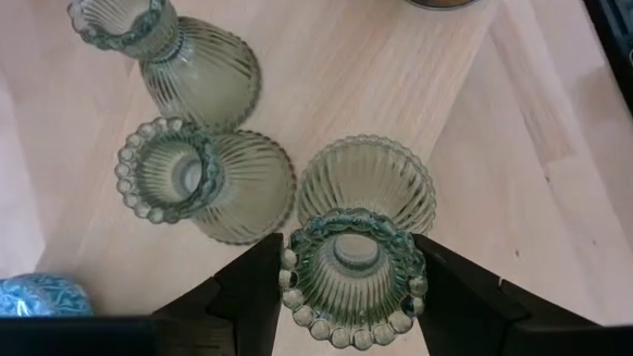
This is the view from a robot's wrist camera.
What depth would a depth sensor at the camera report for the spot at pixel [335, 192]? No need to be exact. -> 10 centimeters
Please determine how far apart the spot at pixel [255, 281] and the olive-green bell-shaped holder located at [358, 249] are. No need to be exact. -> 3 centimeters
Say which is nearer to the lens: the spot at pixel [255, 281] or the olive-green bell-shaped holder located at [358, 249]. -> the spot at pixel [255, 281]
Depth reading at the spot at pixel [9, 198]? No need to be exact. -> 39 centimeters
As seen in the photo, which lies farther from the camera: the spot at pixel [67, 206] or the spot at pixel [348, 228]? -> the spot at pixel [67, 206]
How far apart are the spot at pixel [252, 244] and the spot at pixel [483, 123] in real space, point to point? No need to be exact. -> 27 centimeters
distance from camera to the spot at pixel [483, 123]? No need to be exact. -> 35 centimeters
